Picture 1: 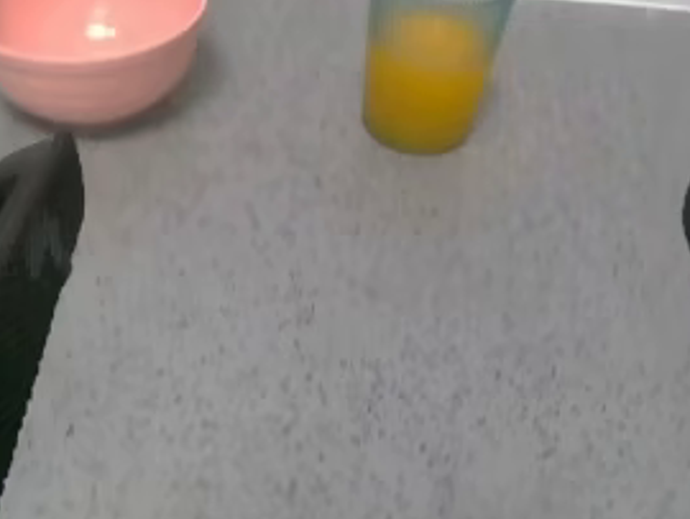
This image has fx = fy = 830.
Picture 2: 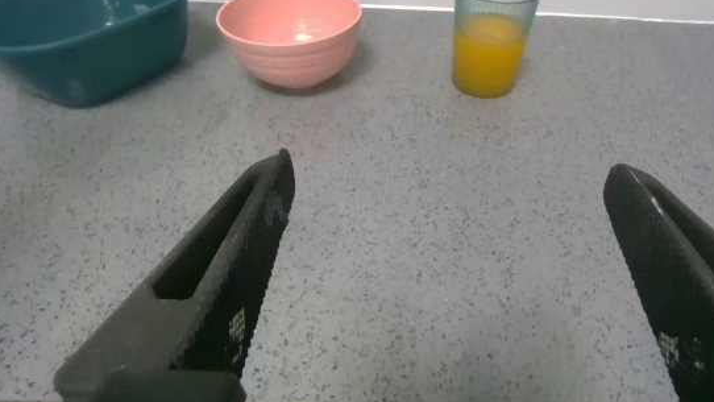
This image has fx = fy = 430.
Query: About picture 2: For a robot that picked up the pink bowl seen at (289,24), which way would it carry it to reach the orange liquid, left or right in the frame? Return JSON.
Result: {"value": "right"}
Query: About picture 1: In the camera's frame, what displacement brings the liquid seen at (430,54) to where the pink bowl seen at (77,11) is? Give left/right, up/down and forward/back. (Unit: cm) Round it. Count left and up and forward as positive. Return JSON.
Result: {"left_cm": 22, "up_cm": 5, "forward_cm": 9}
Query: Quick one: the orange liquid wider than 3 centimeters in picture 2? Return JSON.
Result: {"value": true}
